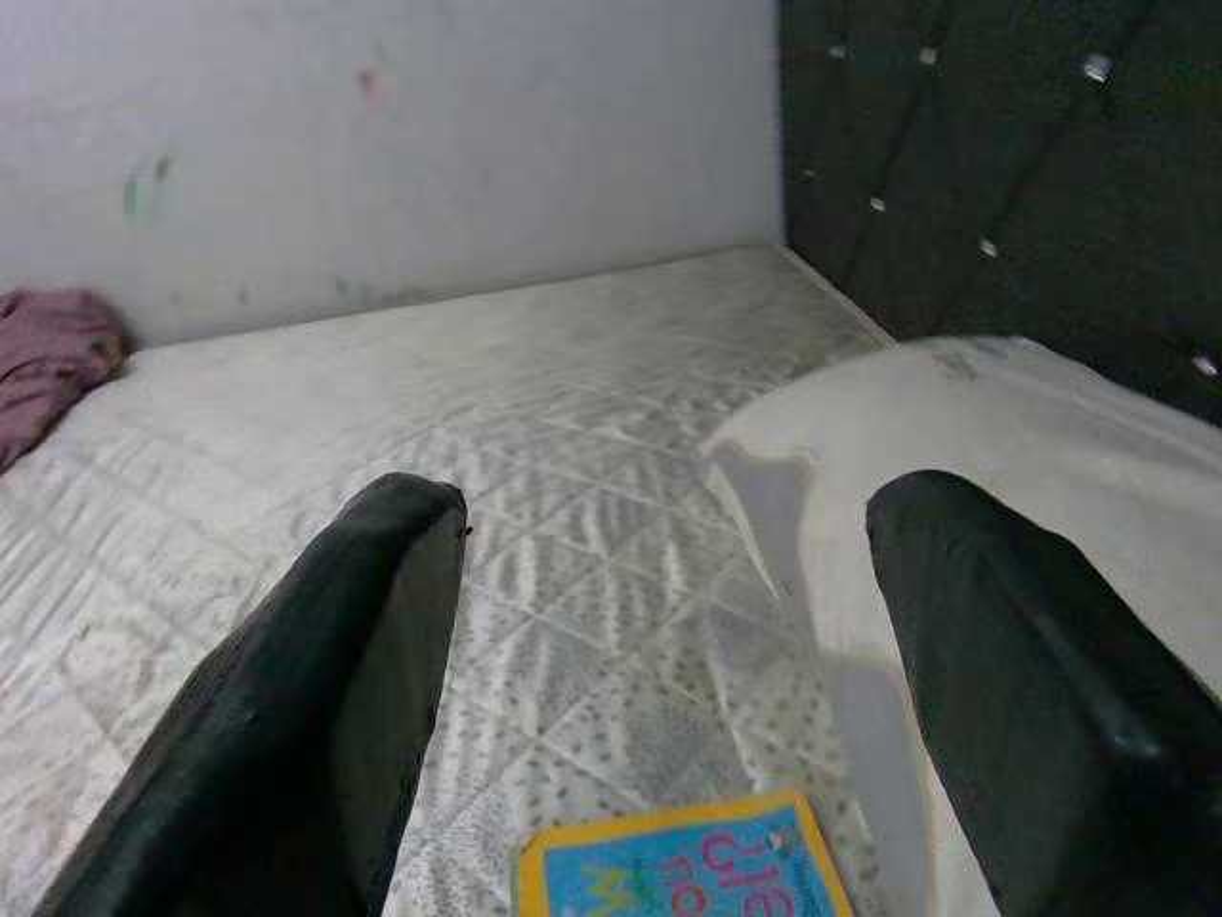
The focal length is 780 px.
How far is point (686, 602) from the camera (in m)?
0.677
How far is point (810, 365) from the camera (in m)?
1.009
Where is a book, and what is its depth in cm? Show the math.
Position in the image: (688, 872)
Endpoints: (520, 853), (829, 853)
Apparent span = 829 − 520 = 309 px
Physical span ≈ 19.2 cm
Depth = focal length × physical span ÷ apparent span = 780 × 19.2 ÷ 309 = 48.5 cm
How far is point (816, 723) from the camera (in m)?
0.558
